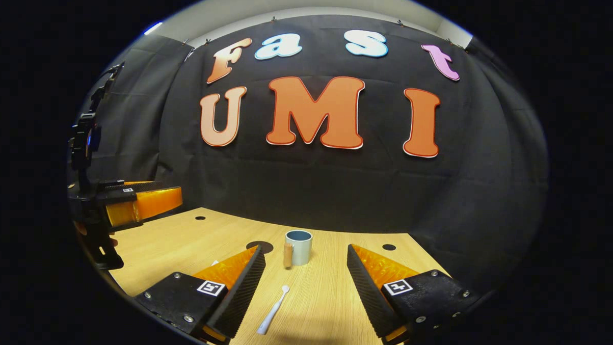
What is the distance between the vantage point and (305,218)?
654 millimetres

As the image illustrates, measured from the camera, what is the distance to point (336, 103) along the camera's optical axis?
0.52 metres

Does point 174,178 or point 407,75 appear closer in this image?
point 407,75

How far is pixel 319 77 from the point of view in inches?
20.16

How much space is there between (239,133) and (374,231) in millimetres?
737

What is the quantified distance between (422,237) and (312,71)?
930 millimetres

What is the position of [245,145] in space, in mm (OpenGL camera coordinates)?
(-250, 127, -628)

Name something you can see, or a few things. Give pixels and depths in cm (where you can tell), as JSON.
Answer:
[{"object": "toothbrush", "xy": [272, 310]}, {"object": "coaster", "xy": [268, 248], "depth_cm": 44.9}, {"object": "cup", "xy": [298, 247], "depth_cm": 37.0}]

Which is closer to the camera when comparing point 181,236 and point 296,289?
point 296,289

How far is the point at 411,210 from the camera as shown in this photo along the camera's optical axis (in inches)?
22.05

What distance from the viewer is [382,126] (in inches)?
20.34

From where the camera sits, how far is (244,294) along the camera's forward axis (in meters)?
0.07

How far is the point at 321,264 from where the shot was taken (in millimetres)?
377

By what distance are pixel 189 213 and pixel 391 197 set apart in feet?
3.05

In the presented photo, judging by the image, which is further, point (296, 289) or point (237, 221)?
point (237, 221)

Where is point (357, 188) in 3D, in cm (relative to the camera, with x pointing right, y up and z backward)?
(19.3, -6.6, -58.7)

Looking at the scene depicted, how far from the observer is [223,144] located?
644mm

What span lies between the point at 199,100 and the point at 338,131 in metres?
0.72
